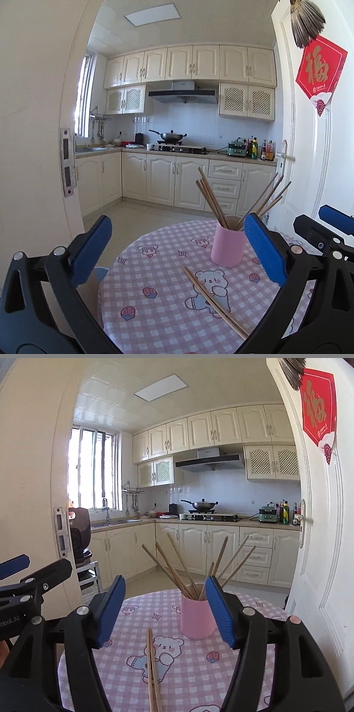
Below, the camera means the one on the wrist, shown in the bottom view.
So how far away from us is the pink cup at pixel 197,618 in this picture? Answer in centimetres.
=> 31.1 cm
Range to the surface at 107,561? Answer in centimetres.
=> 174.1 cm
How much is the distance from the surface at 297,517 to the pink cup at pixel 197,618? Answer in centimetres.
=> 69.5 cm
